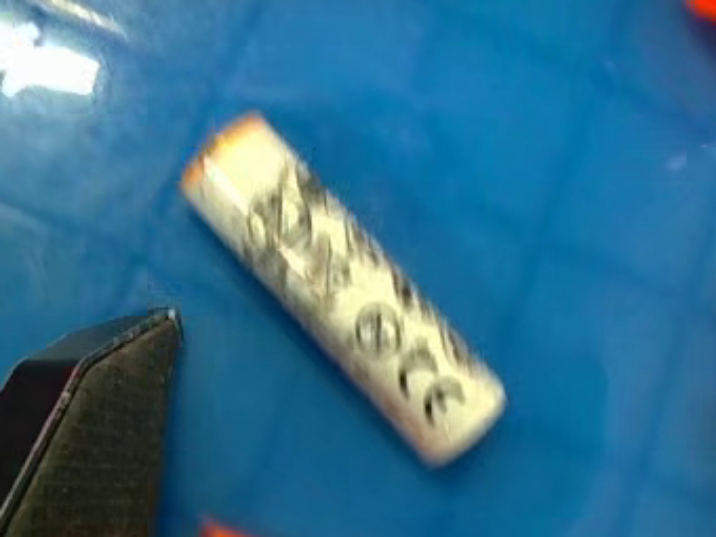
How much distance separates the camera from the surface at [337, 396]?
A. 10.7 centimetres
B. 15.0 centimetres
A
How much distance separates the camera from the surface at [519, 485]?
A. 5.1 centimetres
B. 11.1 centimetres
B
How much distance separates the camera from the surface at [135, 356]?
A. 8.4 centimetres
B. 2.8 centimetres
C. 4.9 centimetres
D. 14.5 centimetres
A
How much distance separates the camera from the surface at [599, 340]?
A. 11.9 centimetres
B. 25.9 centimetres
A
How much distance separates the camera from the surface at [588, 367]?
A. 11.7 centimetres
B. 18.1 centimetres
A
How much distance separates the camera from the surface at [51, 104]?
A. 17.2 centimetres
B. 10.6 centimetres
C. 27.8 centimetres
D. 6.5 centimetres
B
